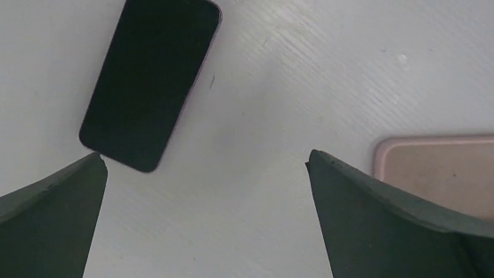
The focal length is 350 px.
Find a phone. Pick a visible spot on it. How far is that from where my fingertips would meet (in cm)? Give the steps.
Where the fingertips would meet: pixel (206, 159), depth ≈ 14.9 cm
Phone: pixel (166, 28), depth ≈ 26.3 cm
Ahead = object depth - fingertip depth = 26.3 - 14.9 = 11.4 cm
Right of the fingertips ≈ -3.1 cm
Down from the fingertips ≈ -8.5 cm
Straight-line distance = sqrt(ahead^2 + right^2 + down^2) = sqrt(11.4^2 + (-3.1)^2 + (-8.5)^2) = 14.6 cm
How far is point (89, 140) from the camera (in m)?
0.287
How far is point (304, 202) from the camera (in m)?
0.294
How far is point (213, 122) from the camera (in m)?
0.283
